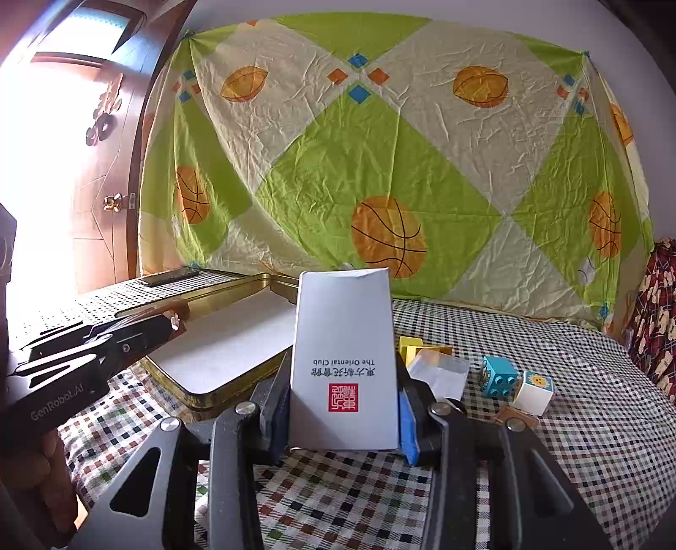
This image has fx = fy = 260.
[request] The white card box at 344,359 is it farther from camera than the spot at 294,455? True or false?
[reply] false
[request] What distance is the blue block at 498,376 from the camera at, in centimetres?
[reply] In this image, the depth of the blue block at 498,376 is roughly 22.3 cm.
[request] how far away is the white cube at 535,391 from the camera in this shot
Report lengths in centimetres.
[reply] In camera coordinates, the white cube at 535,391 has a depth of 19.3 cm.
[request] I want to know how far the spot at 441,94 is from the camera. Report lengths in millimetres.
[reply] The estimated depth of the spot at 441,94 from the camera is 396 mm.
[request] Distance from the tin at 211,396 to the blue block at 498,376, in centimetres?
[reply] The blue block at 498,376 and the tin at 211,396 sit about 25.9 cm from each other.
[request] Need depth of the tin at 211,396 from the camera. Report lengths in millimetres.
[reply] The z-distance from the camera to the tin at 211,396 is 137 mm.
